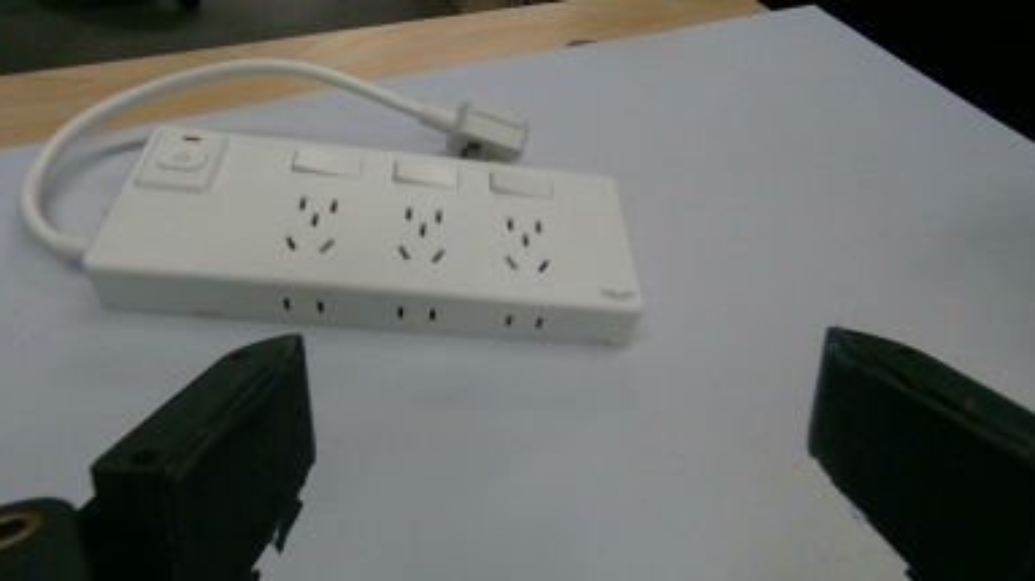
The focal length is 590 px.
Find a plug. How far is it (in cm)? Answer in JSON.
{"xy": [490, 131], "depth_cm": 28.4}
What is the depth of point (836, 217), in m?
0.347
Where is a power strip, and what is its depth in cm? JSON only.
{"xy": [360, 255], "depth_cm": 23.2}
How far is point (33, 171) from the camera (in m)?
0.243
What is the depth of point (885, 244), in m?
0.339
